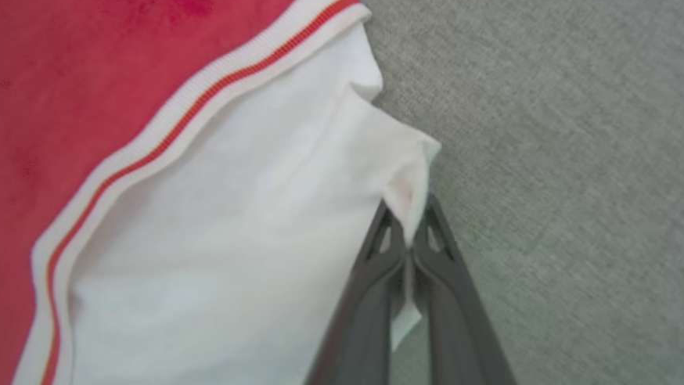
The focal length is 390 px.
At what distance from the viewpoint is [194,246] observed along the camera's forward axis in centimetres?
11.5

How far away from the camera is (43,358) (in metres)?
0.117

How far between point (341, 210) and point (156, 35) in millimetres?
74

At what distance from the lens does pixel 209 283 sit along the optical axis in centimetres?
11.2

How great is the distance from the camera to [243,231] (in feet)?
0.373

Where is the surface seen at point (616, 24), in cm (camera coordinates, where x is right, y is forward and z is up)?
(9.4, 11.7, 5.8)

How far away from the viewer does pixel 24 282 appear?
117 millimetres

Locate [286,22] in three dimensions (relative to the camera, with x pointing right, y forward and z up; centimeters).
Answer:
(-1.6, 11.3, 4.9)

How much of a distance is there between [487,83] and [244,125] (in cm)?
7.6

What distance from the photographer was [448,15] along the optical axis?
0.394ft

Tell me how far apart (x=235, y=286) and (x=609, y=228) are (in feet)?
0.387

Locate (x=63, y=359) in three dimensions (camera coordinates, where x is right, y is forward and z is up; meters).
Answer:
(-0.077, 0.117, -0.046)

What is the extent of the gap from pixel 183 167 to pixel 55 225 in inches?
1.47

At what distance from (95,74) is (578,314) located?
0.539 ft

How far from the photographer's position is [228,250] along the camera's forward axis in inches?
4.46

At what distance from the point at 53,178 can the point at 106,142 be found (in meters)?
0.018

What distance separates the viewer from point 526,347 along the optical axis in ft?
0.385

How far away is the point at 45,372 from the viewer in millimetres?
117
